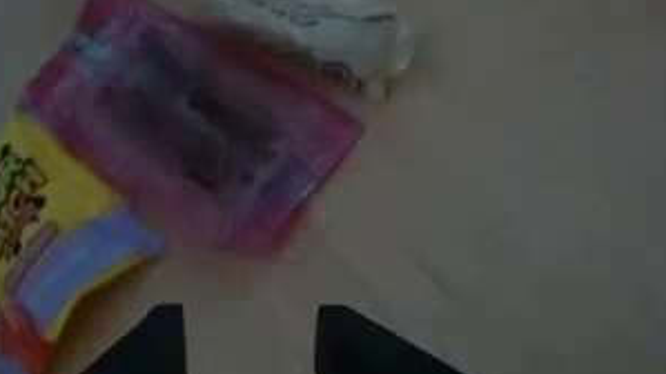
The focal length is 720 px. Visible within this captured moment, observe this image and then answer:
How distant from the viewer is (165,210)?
0.21 meters

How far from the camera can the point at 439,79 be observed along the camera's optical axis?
0.673 feet

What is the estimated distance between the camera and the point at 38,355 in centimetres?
19.9

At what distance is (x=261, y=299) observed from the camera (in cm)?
19.8

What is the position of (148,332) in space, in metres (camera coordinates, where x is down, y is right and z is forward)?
(0.019, -0.023, 0.089)

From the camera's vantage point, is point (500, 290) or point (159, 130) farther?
point (159, 130)

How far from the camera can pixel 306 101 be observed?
211mm

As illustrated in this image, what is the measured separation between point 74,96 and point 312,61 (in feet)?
0.28

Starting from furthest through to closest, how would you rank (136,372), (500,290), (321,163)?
(321,163), (500,290), (136,372)

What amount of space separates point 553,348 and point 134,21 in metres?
0.16

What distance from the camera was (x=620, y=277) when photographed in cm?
17.8

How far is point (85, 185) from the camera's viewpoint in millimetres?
214

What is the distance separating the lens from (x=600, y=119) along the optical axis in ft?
0.63

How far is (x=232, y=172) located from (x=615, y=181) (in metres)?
0.10

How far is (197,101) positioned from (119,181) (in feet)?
0.11

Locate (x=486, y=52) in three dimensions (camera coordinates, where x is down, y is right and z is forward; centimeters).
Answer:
(-3.5, 3.9, 20.4)

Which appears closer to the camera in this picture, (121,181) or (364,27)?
(364,27)

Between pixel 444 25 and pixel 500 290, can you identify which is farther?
pixel 444 25

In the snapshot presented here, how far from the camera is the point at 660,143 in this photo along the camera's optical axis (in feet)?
0.61

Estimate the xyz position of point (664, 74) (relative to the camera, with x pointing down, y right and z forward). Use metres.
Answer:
(-0.026, 0.077, 0.190)

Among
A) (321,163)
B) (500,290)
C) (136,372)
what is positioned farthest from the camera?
(321,163)

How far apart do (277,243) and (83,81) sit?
0.09 m

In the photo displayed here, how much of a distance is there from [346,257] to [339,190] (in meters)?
0.02
